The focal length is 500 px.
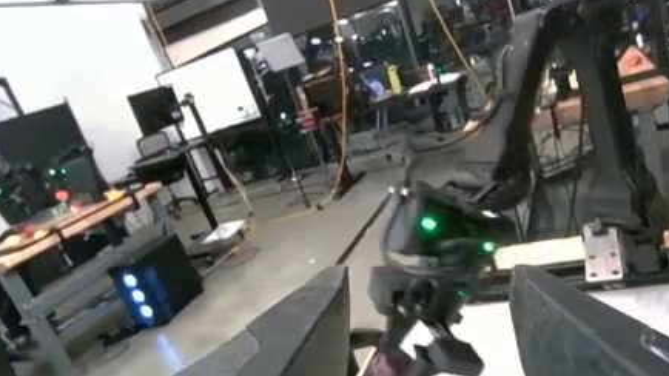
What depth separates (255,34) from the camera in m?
5.15

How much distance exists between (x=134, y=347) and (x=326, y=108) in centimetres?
244.5

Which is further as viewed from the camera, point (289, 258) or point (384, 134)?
point (384, 134)

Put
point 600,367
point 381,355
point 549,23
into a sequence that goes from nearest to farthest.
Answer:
point 600,367 < point 549,23 < point 381,355

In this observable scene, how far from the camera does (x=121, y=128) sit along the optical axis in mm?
4858

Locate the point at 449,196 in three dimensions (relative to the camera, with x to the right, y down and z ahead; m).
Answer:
(0.114, 0.008, 0.484)

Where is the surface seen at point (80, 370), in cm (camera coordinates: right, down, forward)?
(-158.0, 115.0, 324.7)

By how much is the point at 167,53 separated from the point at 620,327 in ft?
19.29

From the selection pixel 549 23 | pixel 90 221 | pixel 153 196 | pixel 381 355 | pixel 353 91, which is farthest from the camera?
pixel 353 91

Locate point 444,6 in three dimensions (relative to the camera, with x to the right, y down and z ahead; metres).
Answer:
(0.993, -1.617, 4.419)

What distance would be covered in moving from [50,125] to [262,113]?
1.62m

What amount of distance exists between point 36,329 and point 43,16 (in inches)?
107.69

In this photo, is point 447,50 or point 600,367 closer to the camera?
point 600,367

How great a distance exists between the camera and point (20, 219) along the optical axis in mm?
3442

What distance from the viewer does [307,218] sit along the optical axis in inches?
180.44

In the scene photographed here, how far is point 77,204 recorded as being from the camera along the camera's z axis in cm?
361.7

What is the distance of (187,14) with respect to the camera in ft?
17.43

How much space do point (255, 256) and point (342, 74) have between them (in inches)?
67.53

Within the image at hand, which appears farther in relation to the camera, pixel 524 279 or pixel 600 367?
pixel 524 279

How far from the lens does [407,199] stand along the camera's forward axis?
498mm

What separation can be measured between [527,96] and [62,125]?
14.059ft

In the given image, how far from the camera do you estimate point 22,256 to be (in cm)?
293.7

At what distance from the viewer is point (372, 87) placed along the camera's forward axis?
442.4cm
